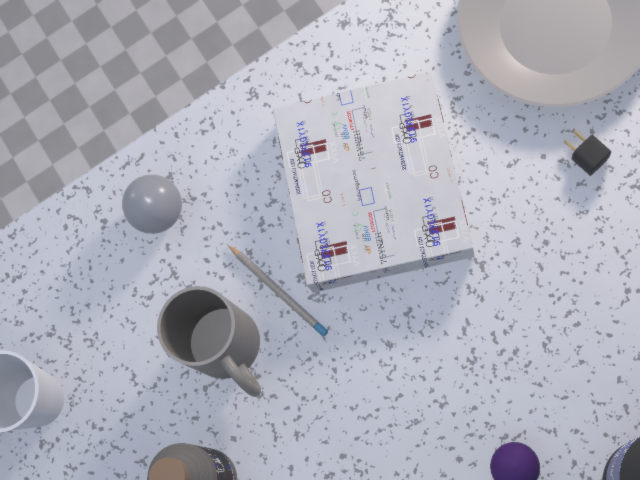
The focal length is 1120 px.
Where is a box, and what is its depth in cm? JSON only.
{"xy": [372, 183], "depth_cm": 102.7}
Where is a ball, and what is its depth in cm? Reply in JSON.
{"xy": [514, 462], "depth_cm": 94.6}
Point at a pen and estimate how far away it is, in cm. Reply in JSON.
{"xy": [279, 292], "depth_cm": 104.9}
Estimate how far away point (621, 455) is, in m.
0.85
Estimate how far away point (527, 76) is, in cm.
105.9
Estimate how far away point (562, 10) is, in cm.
107.2
